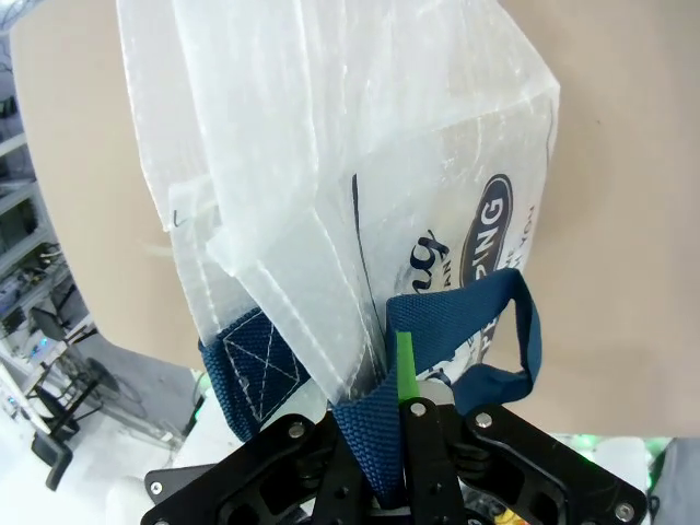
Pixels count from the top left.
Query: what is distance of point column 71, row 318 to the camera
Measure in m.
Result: That's 2.210 meters.
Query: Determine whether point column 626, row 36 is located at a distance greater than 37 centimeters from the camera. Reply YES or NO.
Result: NO.
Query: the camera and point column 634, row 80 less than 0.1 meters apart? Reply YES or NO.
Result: NO.
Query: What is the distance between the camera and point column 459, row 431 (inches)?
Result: About 3.8 inches from the camera.
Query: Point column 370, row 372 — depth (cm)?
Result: About 11.0 centimeters.
